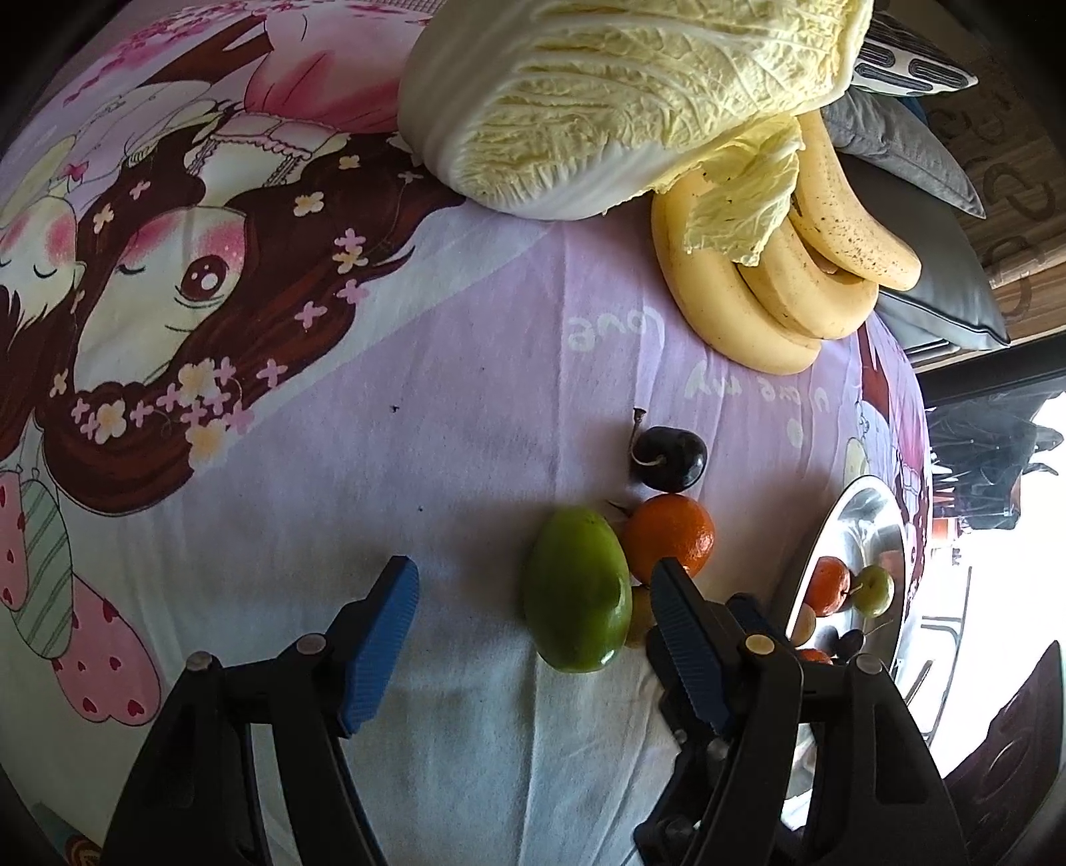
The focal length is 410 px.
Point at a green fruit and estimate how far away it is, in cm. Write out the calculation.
Pixel: (575, 578)
Endpoints: (522, 593), (629, 586)
Span in the image = √((629 - 522)² + (593 - 586)²) = 107 px
Real span ≈ 3.5 cm
Depth = focal length · real span / span in the image = 410 · 3.5 / 107 = 13.4 cm
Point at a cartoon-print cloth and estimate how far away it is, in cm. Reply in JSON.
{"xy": [279, 365], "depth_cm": 11.5}
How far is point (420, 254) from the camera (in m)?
0.137
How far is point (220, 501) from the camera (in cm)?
10.3
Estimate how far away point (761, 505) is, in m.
0.192
